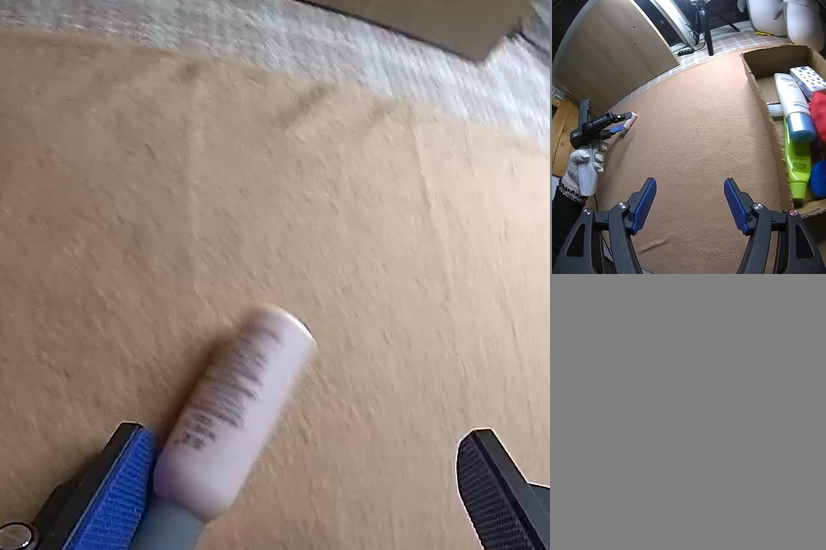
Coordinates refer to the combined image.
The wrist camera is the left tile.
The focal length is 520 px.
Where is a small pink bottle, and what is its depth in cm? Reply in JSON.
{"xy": [240, 406], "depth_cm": 11.3}
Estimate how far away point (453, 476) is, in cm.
15.0
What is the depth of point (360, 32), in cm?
21.3
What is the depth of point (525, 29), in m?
0.307
